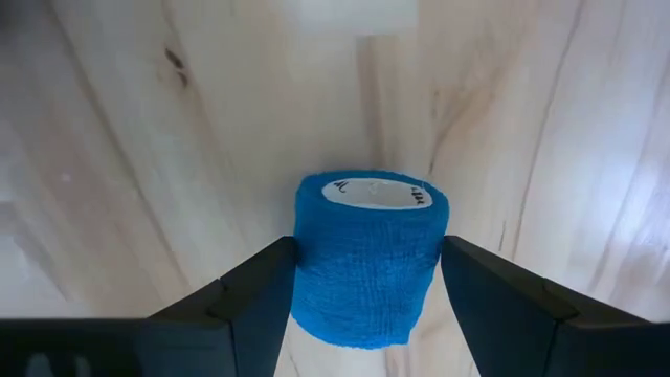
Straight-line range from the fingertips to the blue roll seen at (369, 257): 13 mm.
